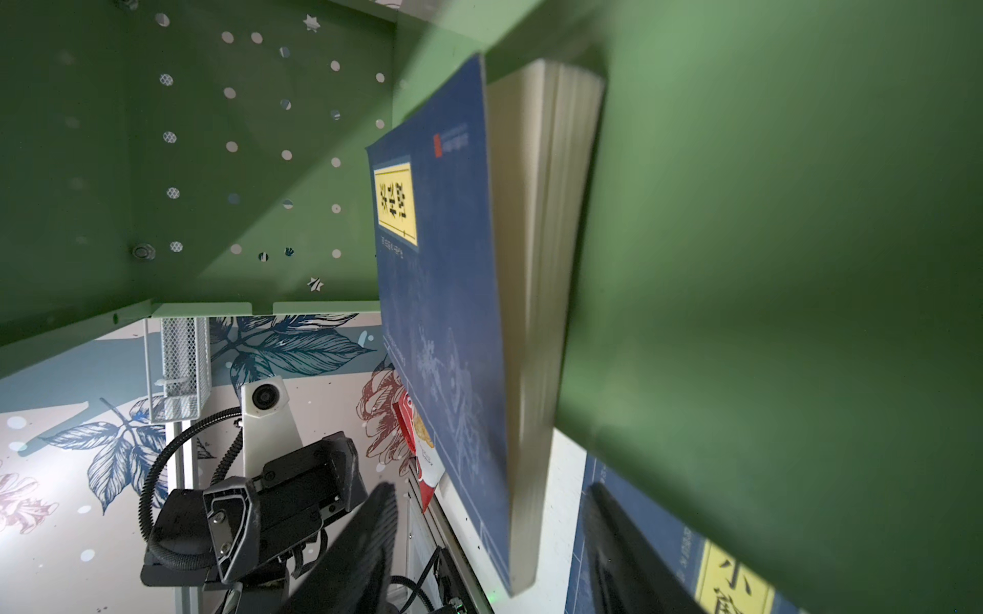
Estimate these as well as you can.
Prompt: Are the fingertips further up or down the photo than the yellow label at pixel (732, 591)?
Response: In the photo, the fingertips appear further up.

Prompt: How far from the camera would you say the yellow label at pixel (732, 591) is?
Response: 15.6 centimetres from the camera.

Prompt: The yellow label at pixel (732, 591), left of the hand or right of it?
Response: Right, as far as I can tell.

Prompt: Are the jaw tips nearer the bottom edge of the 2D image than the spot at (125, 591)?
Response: No.

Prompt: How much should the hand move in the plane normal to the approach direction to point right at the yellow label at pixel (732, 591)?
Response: It's 11.1 centimetres right and 9.3 centimetres down in the gripper's frame.

